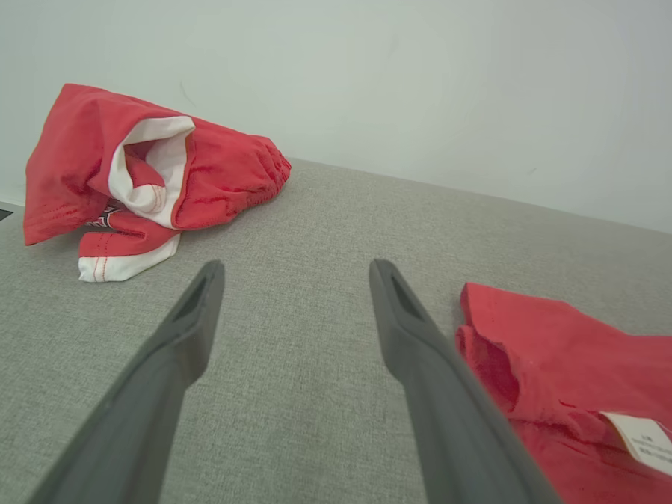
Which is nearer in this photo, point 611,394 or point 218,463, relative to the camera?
point 218,463

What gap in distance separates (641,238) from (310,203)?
361mm

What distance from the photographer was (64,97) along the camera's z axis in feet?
0.800

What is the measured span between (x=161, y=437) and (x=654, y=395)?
0.915ft

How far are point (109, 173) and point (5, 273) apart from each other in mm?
110

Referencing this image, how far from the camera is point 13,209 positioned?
711 mm

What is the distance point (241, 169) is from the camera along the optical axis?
28.6cm

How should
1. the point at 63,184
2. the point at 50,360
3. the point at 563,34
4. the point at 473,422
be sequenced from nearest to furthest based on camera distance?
the point at 473,422 → the point at 50,360 → the point at 63,184 → the point at 563,34

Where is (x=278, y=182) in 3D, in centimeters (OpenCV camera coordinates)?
(-5.2, -6.3, 33.1)

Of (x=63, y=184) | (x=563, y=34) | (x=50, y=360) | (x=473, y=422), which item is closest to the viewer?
(x=473, y=422)

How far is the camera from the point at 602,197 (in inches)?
24.65

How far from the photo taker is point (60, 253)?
9.58 inches

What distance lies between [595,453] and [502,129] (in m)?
0.501

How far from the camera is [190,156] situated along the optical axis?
27.1cm

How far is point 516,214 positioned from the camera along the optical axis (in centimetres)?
40.5

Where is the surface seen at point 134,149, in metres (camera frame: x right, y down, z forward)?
(-0.138, -0.071, 0.238)

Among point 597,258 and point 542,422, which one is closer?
point 542,422

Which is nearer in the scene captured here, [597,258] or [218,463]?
[218,463]

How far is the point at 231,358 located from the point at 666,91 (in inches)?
27.01

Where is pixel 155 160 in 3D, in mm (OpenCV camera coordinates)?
(-132, -68, 255)

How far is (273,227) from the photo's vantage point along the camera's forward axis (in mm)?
300

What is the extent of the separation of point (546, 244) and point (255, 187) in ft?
0.888

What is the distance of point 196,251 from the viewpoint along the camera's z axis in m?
0.261
